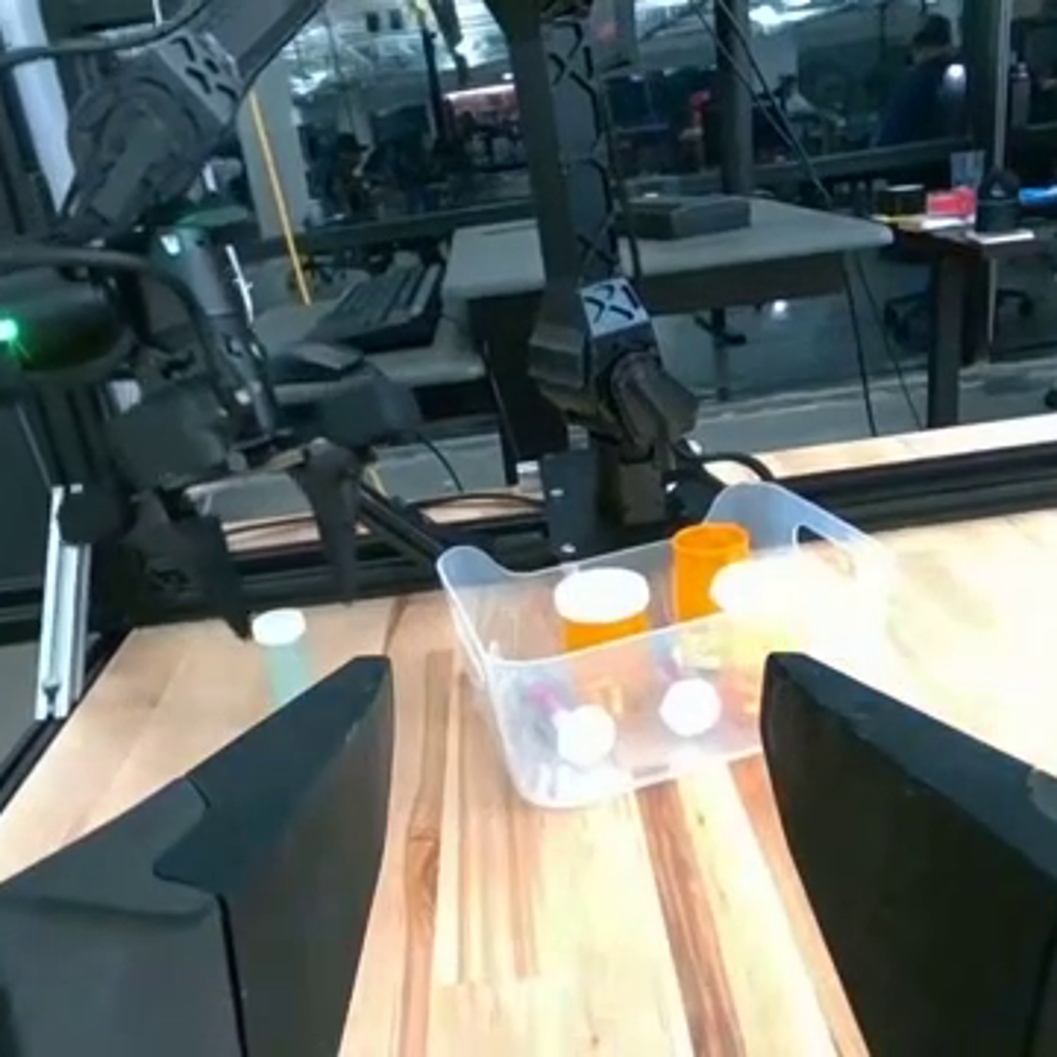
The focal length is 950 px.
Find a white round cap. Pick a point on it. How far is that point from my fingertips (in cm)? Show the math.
Where the fingertips would meet: at (594, 690), depth ≈ 10.9 cm
White round cap: at (603, 597), depth ≈ 45.2 cm
Forward = object depth − fingertip depth = 45.2 − 10.9 = 34.3 cm
Right of the fingertips ≈ 3.8 cm
Down from the fingertips ≈ 1.4 cm
Distance = √(forward² + right² + down²) = √(34.3² + 3.8² + 1.4²) = 34.5 cm
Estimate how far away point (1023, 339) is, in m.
3.431
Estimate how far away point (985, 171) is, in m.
2.520
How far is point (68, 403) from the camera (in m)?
0.594
